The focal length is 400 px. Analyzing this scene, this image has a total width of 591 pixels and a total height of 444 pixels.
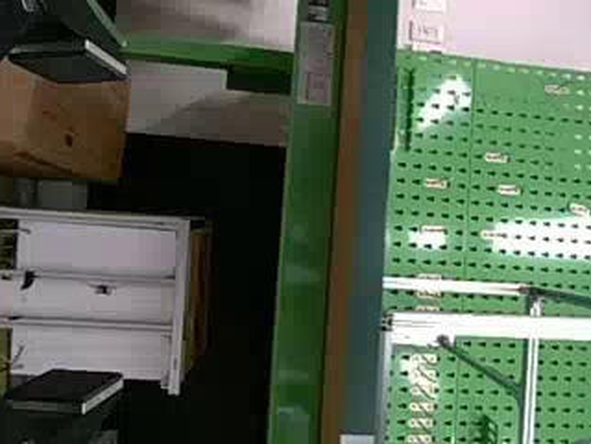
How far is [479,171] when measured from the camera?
1.254 meters

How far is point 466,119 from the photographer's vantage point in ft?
4.136

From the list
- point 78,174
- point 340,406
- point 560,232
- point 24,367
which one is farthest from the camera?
point 560,232

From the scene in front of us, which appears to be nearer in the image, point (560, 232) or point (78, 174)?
point (78, 174)

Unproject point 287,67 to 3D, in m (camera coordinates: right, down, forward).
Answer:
(-0.021, -0.426, 1.105)

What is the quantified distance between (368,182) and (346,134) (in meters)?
0.118

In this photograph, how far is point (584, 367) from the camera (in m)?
1.246

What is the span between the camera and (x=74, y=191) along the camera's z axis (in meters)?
1.156

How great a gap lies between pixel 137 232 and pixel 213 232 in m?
0.430

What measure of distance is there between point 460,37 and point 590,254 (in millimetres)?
862

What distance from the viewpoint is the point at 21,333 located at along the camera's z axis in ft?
2.711

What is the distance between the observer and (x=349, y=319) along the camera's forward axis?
0.343 metres

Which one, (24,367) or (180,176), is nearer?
(24,367)

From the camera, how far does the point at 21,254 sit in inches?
32.44

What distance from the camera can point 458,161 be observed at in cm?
125.2

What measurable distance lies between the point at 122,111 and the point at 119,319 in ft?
1.858

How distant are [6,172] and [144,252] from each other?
45.5 cm

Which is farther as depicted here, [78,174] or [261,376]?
[261,376]

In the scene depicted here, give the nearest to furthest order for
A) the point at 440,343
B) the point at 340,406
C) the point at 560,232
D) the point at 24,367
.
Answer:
the point at 340,406 → the point at 24,367 → the point at 440,343 → the point at 560,232

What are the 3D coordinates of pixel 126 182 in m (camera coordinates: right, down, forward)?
(-0.519, -0.122, 1.252)

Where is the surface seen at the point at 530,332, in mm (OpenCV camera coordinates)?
(239, 112, 390)

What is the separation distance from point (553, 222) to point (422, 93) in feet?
1.980

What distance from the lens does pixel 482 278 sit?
48.90 inches
